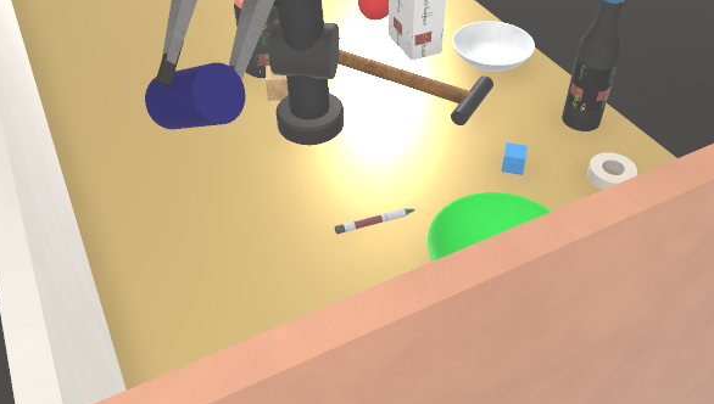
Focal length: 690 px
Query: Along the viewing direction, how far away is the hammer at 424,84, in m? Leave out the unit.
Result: 1.13
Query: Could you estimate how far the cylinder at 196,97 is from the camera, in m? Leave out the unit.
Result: 0.54
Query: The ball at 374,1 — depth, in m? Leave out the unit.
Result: 1.27
